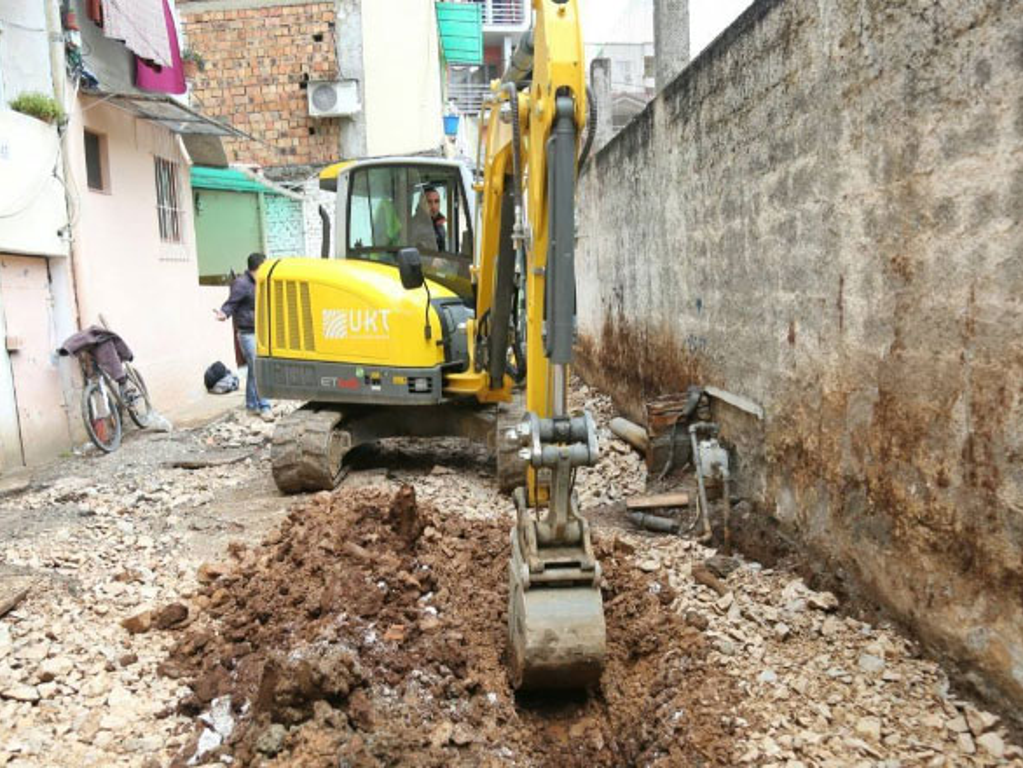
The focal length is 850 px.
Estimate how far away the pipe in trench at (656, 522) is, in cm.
508.2
